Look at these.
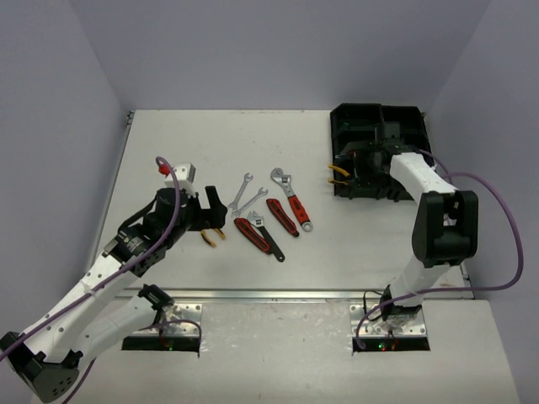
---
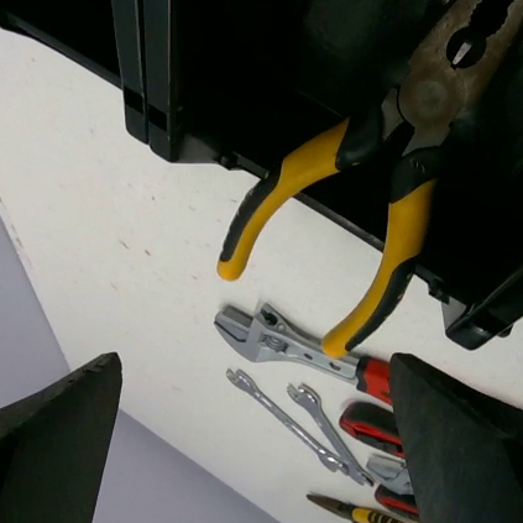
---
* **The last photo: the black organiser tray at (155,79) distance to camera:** 0.13 m.
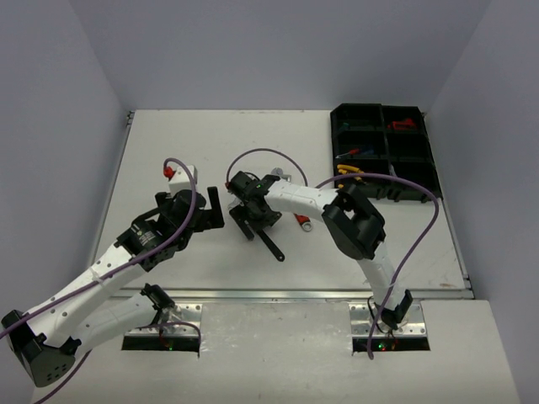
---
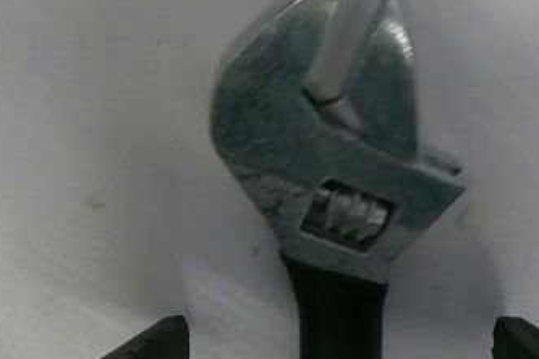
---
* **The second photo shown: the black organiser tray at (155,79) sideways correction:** Left: 0.03 m.
